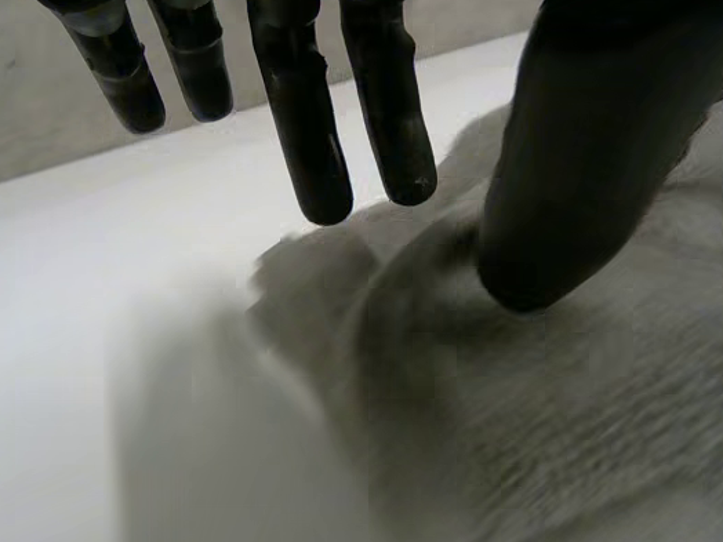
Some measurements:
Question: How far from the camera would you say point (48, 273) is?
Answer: 363 mm.

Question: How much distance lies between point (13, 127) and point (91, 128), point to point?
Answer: 69 mm.

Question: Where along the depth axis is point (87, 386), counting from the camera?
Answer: 272 mm.

